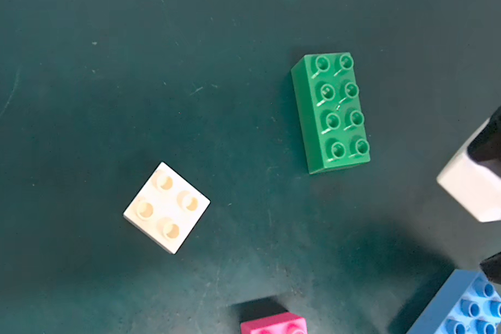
(1) If a tool sweeps the green brick @ (332, 111) rightward in the camera image, does the green brick @ (332, 111) get closer to the cream brick @ (166, 207)?
Solution: No
(2) Held up as a printed transparency and seen from its reverse side, which side of the cream brick @ (166, 207) would the green brick @ (332, 111) be on, left or right?
Solution: Left
(3) If the robot must leave behind whichever item appears nearer the top of the photo, which of the cream brick @ (166, 207) or the green brick @ (332, 111) does it take?
Solution: The cream brick
(4) In a coordinate system for this image where y increases upward, would the green brick @ (332, 111) get a higher y value than the cream brick @ (166, 207)?
Solution: Yes
